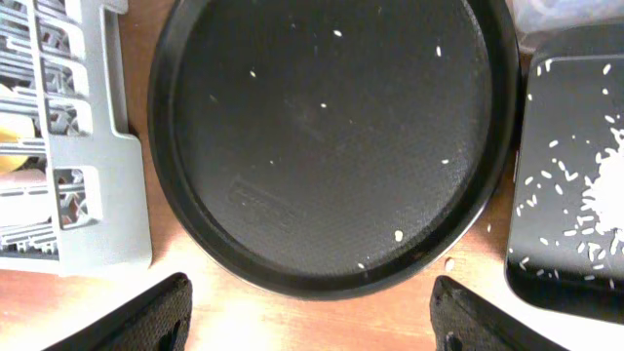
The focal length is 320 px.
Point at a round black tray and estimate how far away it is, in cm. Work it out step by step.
Location: (331, 137)
Edge pixels: (152, 150), (507, 150)
Apparent span = 507 - 152 = 355 px
Physical span ≈ 35.2 cm
Distance = focal length × physical span / apparent span = 320 × 35.2 / 355 = 31.7 cm
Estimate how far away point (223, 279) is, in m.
0.361
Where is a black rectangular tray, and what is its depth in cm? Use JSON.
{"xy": [556, 117], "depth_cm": 23.3}
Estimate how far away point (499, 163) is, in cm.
23.9
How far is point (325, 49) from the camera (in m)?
0.299
